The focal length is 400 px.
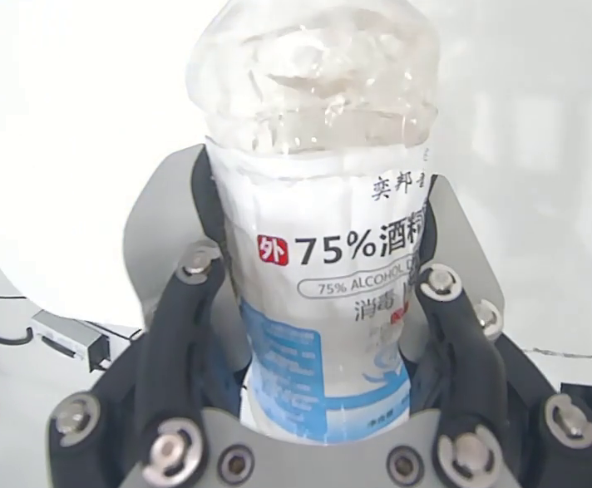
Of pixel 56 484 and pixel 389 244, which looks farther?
pixel 389 244

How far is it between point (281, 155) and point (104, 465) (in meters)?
0.063

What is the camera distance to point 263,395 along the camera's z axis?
0.132m

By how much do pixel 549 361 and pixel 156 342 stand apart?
0.182 metres

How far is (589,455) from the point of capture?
2.68 inches

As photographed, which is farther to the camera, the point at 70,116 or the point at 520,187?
the point at 70,116

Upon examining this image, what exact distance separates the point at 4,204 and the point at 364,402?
269 millimetres

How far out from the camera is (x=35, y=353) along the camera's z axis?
5.196ft

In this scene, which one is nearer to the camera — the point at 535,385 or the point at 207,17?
the point at 535,385

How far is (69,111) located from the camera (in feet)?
0.701

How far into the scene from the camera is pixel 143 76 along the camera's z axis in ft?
0.613

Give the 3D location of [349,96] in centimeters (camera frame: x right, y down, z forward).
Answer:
(1.1, -3.0, 7.8)

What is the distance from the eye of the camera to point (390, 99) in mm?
81

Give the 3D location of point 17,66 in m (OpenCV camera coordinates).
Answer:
(-0.154, -0.096, 0.210)

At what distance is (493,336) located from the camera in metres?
0.085

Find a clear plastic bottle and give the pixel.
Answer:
(313, 73)

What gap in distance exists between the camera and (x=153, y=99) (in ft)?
0.626

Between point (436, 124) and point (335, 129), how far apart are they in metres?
0.086
